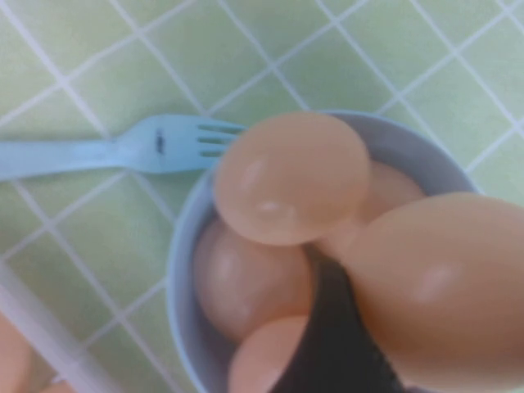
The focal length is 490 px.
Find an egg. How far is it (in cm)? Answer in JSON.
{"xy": [291, 178], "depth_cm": 15.6}
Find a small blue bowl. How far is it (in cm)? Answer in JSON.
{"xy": [394, 145], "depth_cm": 19.6}
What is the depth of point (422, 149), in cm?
19.4
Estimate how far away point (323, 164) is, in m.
0.158
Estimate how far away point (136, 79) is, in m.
0.235
